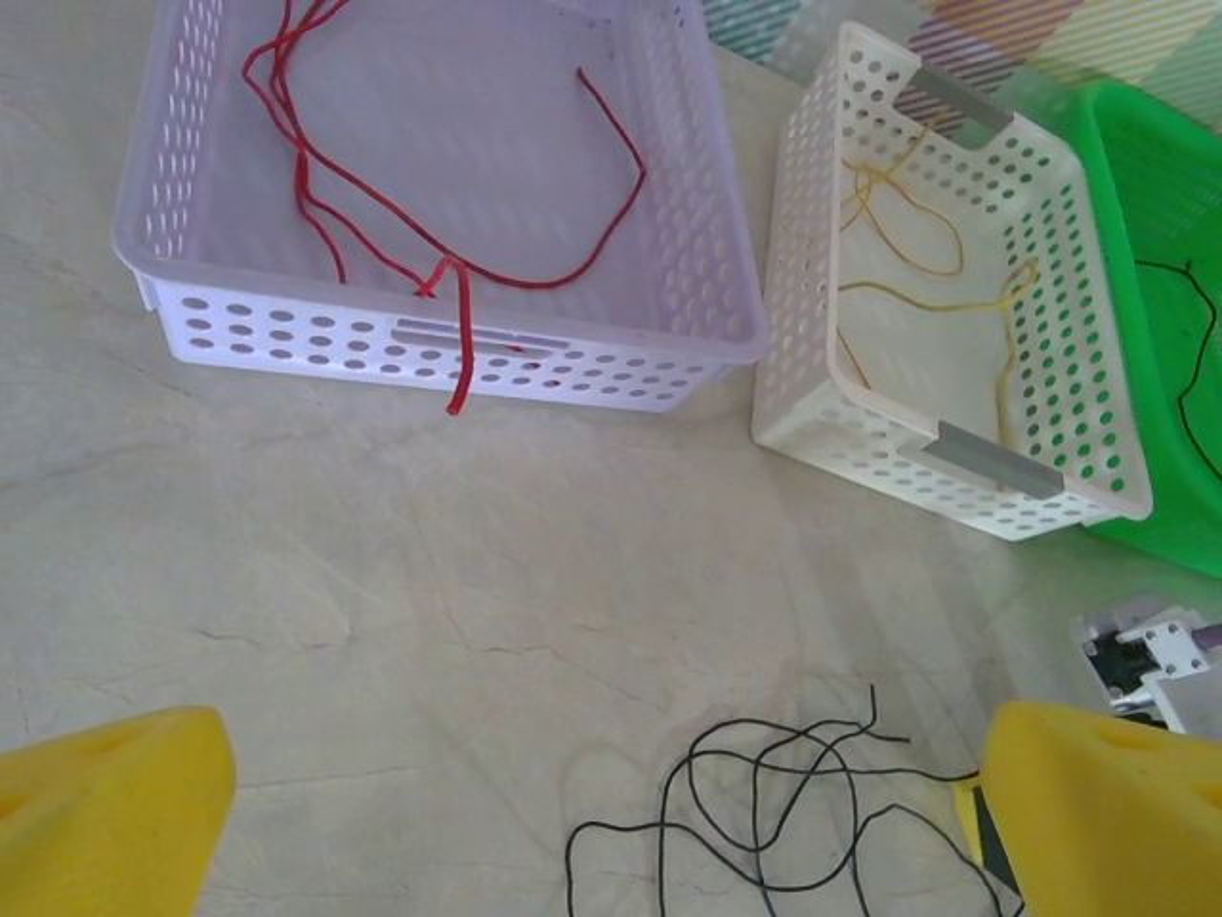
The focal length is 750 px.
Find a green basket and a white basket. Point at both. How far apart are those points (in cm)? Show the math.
Green basket: at (1152, 161), depth ≈ 59.4 cm
White basket: at (909, 434), depth ≈ 35.9 cm
Offset across the image ≈ 37.1 cm
Depth offset = 59.4 - 35.9 = 23.5 cm
Straight-line distance = sqrt(offset across the image^2 + depth offset^2) = sqrt(37.1^2 + 23.5^2) = 43.9 cm
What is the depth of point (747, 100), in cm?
54.4
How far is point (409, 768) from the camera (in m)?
0.288
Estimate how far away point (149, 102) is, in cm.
26.9
